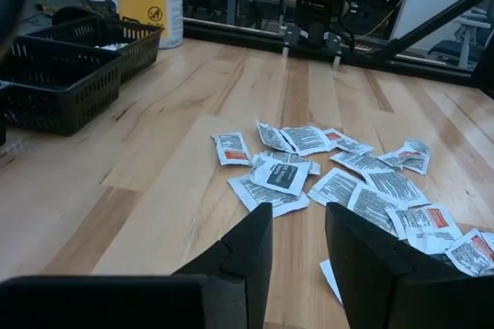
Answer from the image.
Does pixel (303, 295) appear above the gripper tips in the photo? No.
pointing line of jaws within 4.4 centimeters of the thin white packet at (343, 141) no
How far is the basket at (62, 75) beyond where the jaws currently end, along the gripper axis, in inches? Around 10.3 inches forward.
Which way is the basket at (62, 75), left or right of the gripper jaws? Left.
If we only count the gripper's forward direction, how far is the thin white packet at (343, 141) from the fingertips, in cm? 23.8 centimeters forward.
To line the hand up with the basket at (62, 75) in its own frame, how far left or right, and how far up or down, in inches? The gripper should go 10.1 inches left and 1.5 inches up.
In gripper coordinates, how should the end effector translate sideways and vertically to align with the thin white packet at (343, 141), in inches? You'd move 2.8 inches right and 1.4 inches down.
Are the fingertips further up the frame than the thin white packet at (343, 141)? No.
